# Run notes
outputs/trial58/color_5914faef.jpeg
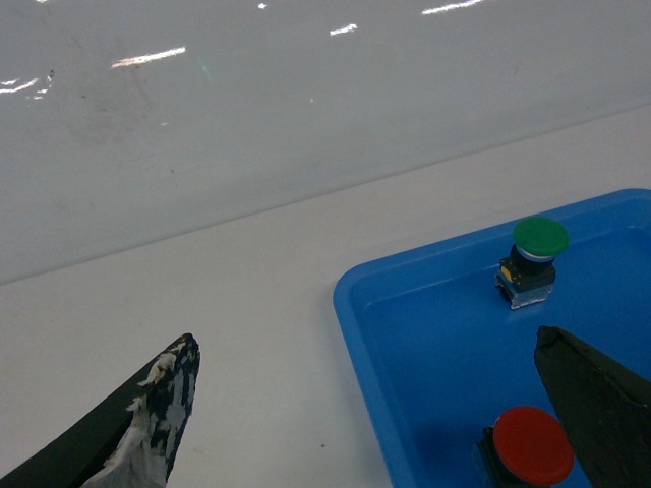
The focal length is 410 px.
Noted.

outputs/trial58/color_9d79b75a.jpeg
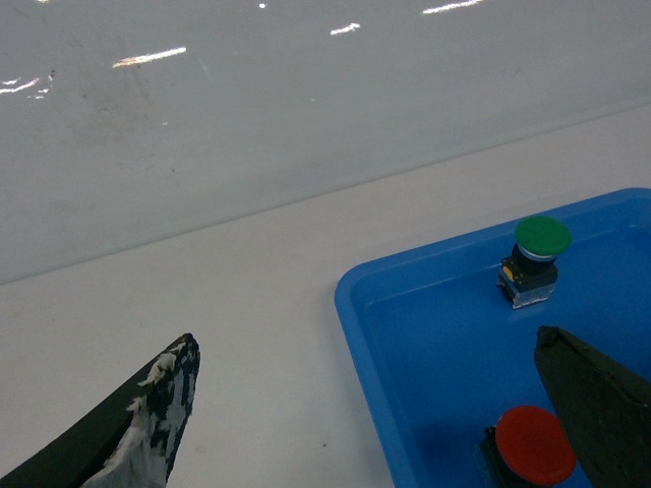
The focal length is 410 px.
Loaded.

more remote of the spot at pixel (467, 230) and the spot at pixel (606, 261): spot at pixel (467, 230)
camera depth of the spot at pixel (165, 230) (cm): 49.7
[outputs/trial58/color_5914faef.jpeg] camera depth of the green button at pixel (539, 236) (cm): 30.4
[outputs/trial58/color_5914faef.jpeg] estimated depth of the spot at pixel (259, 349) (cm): 35.7
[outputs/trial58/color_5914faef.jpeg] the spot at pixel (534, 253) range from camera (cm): 29.9
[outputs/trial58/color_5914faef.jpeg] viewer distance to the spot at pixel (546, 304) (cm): 34.9
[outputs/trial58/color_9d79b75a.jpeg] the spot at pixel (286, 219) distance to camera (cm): 47.1
